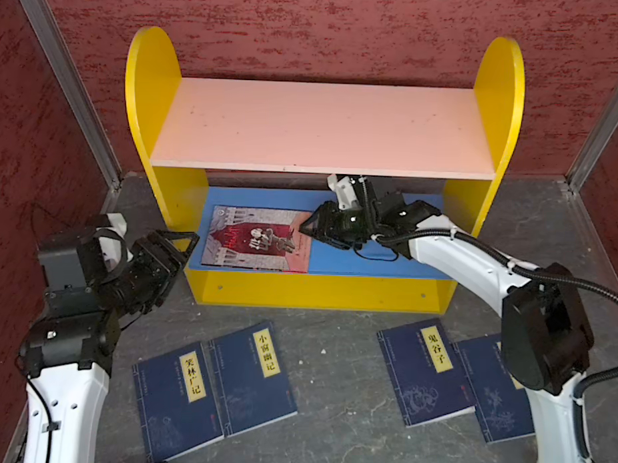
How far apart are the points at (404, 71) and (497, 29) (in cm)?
19.7
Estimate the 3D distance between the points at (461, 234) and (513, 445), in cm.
43.3
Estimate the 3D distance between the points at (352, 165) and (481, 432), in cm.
53.0
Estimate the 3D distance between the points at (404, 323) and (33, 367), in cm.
67.6
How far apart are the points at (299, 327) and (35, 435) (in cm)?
57.3
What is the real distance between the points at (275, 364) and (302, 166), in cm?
41.9
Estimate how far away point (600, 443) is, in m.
0.840
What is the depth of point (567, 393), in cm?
57.9
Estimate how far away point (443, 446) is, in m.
0.830
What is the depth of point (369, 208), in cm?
74.4
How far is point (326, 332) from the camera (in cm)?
96.4
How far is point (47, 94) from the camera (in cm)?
98.6
